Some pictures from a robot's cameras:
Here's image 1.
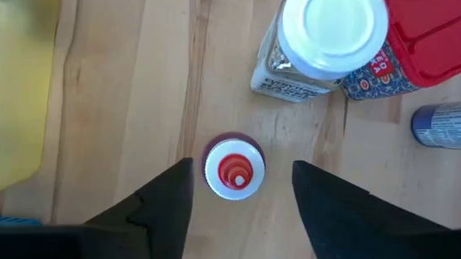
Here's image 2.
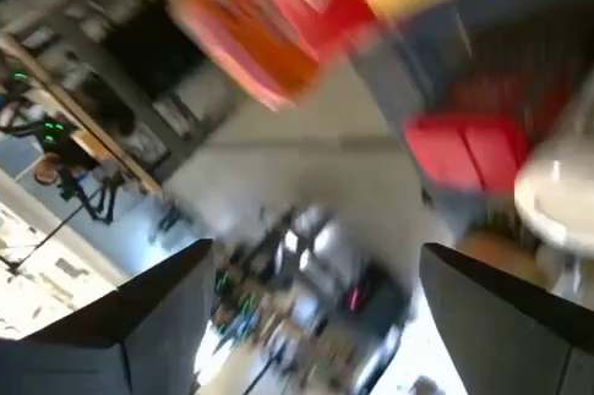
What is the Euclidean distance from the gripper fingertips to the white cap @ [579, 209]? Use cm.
About 10.5 cm.
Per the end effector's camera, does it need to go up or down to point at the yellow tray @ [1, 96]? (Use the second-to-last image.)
Up, toward the yellow tray @ [1, 96].
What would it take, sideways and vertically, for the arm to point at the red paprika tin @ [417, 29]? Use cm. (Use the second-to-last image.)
Approximately 9.2 cm to the right and 5.4 cm up.
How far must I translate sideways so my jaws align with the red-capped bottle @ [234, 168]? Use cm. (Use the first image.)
About 0.4 cm to the left, I think.
